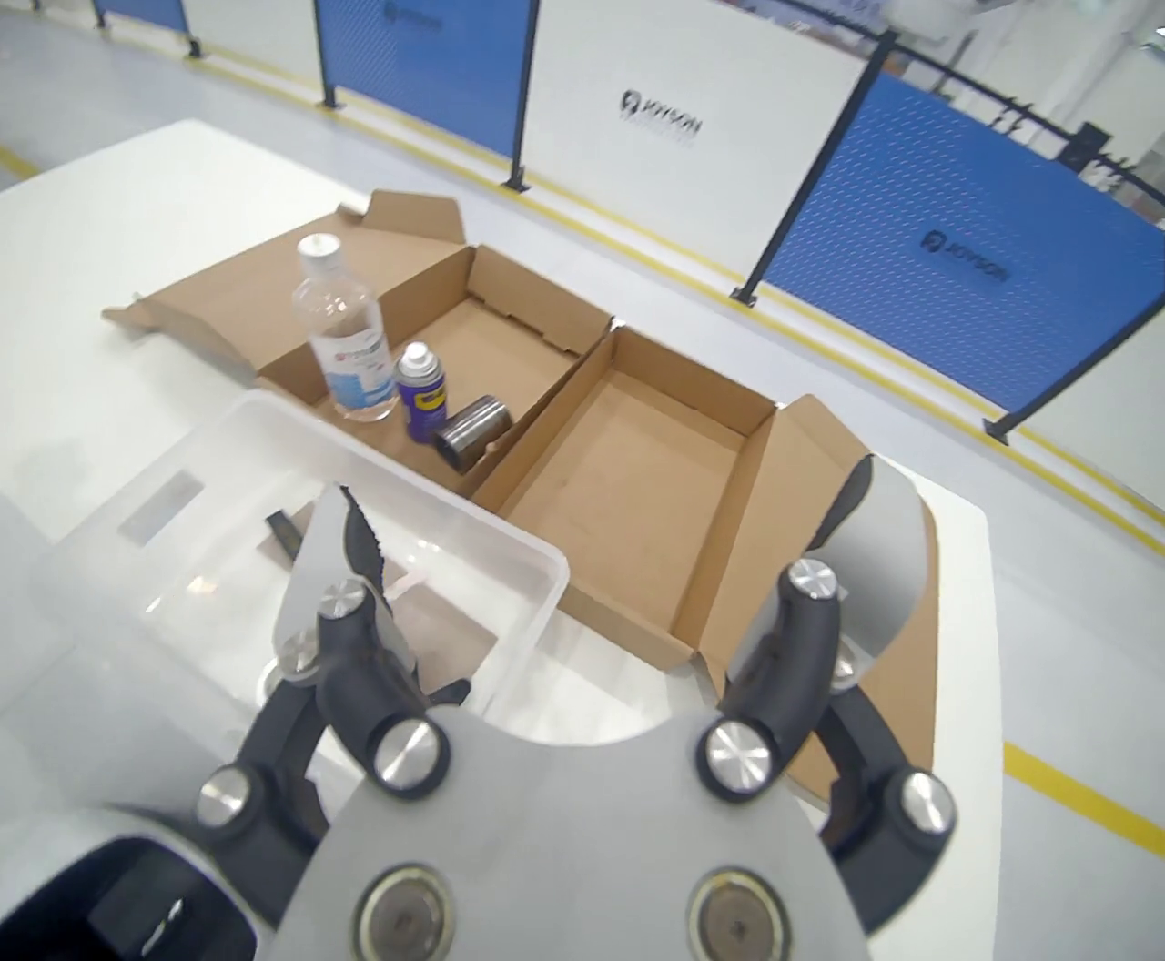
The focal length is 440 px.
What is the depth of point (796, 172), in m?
1.868
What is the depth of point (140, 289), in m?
0.495
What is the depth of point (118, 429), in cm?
39.4
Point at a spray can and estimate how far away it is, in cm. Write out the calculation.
Location: (419, 369)
Edge pixels: (400, 396), (445, 388)
Size in pixels = sqrt((445 - 400)^2 + (396 - 388)^2) = 46 px
Physical size: about 4.0 cm
Distance = focal length * physical size / size in pixels = 440 * 4.0 / 46 = 38.3 cm
